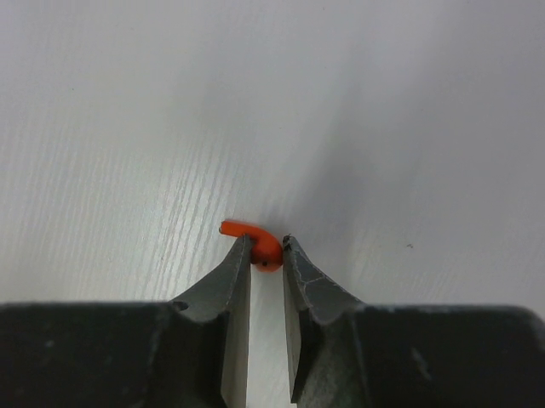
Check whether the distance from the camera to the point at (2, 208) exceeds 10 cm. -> yes
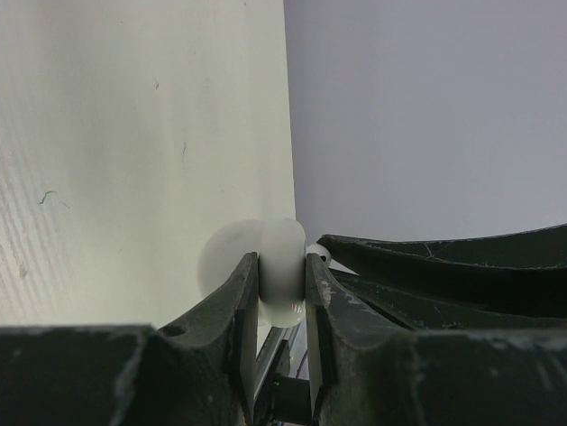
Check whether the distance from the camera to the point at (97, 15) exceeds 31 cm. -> no
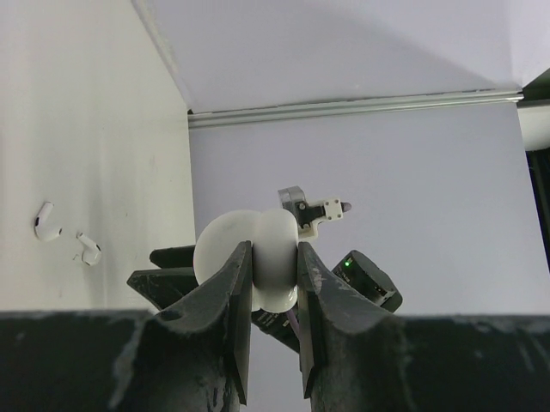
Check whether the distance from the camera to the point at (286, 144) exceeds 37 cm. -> yes
